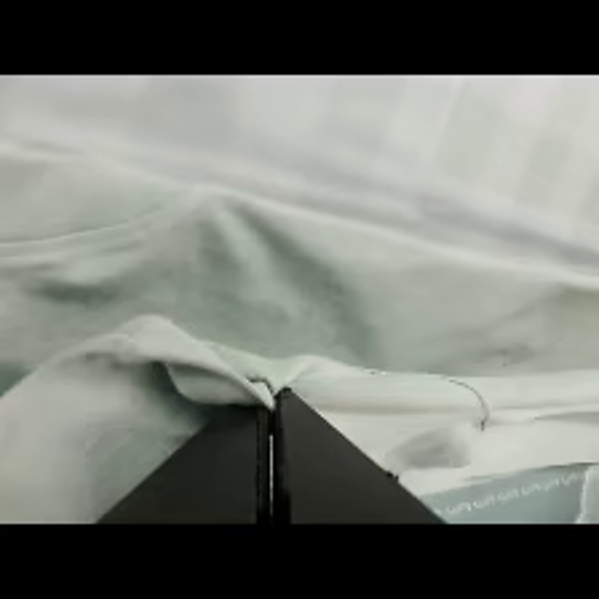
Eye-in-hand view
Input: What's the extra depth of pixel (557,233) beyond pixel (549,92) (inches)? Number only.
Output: 2.2
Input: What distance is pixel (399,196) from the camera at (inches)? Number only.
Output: 12.3
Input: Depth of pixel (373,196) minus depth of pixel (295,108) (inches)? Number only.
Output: 1.7
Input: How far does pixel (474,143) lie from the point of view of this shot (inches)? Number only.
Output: 12.9
